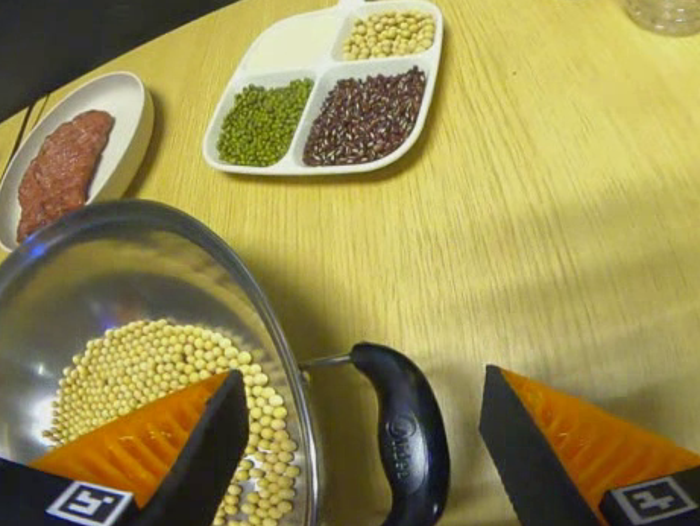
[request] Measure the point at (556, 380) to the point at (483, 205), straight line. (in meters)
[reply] Approximately 0.102 m.
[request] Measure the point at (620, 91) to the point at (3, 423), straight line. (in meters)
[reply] Approximately 0.458 m.
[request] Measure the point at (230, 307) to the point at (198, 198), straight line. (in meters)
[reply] Approximately 0.114 m.
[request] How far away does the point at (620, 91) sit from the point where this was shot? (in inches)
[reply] About 8.7 in.
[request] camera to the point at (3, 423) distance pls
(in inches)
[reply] That's 10.3 in.
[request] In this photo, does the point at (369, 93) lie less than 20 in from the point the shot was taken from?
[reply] yes
